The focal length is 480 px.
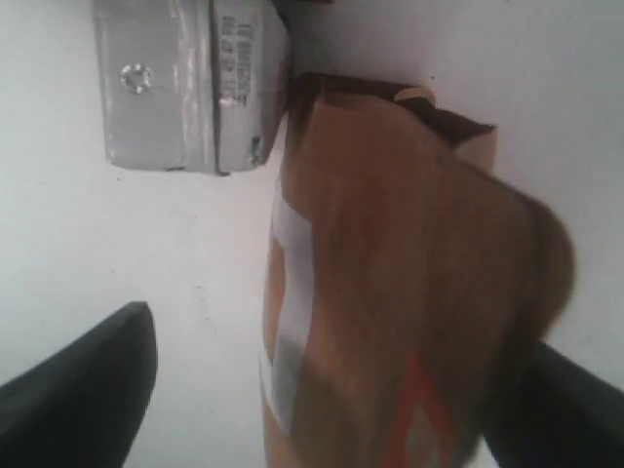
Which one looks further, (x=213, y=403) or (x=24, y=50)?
(x=213, y=403)

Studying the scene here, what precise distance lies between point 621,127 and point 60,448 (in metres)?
0.249

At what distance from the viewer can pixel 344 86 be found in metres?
0.222

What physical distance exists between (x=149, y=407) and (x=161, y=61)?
0.231 metres

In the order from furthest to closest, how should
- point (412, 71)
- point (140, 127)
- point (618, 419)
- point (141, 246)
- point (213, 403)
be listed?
point (213, 403)
point (141, 246)
point (412, 71)
point (140, 127)
point (618, 419)

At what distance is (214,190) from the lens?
24.1 cm

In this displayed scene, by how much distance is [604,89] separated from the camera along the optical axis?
220 millimetres

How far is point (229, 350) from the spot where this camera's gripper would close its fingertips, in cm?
16.4

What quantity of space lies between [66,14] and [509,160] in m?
0.215

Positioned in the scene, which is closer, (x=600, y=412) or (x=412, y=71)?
(x=600, y=412)

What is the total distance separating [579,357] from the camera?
266 mm

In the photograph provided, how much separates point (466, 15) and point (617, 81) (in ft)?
0.249

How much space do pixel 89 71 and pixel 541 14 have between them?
0.205 m

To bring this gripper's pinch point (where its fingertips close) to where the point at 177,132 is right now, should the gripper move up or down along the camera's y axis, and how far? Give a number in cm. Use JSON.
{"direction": "up", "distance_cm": 5.3}

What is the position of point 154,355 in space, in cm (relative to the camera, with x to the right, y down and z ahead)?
(-3.8, 3.5, 11.8)

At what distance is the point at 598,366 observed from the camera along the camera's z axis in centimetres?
26.8

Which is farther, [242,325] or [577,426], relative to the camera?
[242,325]

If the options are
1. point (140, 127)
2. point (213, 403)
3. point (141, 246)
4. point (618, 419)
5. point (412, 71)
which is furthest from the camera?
point (213, 403)

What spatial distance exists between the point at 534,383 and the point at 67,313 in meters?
0.250

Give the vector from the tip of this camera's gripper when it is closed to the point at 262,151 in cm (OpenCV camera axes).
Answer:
(-1.3, -4.9, 1.1)

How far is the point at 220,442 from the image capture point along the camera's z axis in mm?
292

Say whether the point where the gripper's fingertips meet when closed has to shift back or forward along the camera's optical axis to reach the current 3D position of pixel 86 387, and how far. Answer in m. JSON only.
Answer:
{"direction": "back", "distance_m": 0.035}

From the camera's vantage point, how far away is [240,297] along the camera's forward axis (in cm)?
26.0

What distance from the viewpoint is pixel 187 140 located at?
0.125m

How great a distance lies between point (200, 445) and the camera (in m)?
0.293

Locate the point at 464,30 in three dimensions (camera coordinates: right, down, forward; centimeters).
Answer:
(6.8, -8.1, 21.4)

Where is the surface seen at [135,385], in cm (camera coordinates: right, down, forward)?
(-3.9, 3.8, 10.6)
